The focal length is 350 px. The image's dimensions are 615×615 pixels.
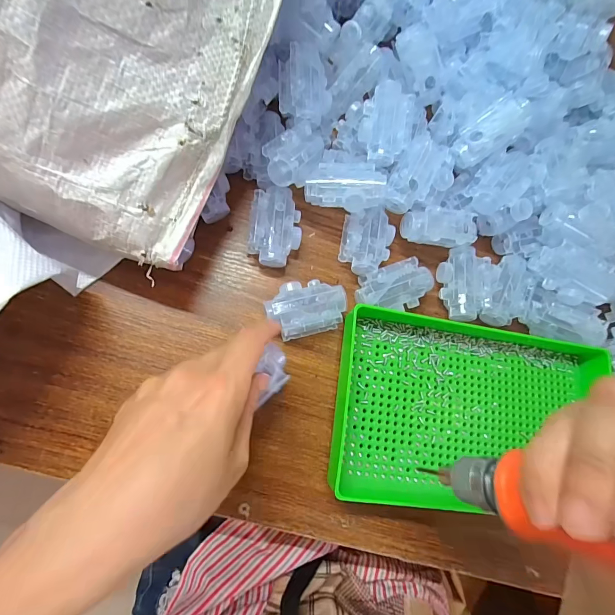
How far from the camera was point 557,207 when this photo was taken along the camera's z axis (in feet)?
1.05

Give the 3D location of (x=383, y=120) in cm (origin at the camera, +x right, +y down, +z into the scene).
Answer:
(6.9, -16.9, 31.3)

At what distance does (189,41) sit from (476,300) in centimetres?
30.1

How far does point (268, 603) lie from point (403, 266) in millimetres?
332

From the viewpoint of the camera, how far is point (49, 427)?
261mm

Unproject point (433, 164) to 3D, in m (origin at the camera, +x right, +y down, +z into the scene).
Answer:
(0.115, -0.131, 0.317)

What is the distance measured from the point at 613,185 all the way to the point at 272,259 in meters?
0.34

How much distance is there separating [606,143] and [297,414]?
16.05 inches

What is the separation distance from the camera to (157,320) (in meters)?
0.29

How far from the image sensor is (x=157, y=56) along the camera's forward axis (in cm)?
21.3

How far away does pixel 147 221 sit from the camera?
238 millimetres

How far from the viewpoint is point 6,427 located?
25.4cm

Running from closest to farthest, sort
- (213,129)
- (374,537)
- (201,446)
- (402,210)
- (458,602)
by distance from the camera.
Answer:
(201,446)
(213,129)
(374,537)
(402,210)
(458,602)

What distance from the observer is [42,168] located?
0.21m

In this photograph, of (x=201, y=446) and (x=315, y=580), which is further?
(x=315, y=580)

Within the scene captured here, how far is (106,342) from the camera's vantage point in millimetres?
282

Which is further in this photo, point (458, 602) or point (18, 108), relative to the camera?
point (458, 602)

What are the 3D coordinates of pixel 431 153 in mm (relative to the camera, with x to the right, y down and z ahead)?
(113, -141, 317)

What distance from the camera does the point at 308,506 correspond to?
28.2 centimetres

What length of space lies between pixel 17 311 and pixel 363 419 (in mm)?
288

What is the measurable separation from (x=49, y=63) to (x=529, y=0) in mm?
408

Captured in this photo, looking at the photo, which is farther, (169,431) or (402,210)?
(402,210)

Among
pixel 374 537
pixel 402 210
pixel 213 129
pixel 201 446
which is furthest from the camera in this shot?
pixel 402 210
